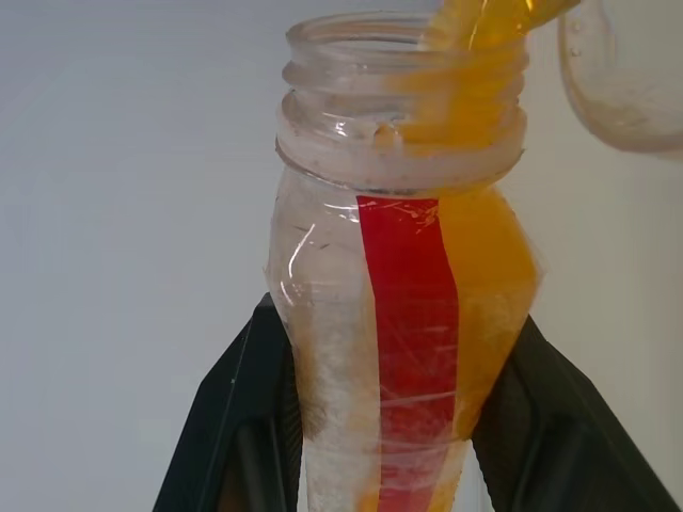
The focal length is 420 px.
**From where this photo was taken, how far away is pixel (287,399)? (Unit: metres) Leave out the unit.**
0.065

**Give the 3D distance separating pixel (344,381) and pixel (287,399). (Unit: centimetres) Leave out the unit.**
0.9

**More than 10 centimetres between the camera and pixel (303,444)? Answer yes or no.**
No.

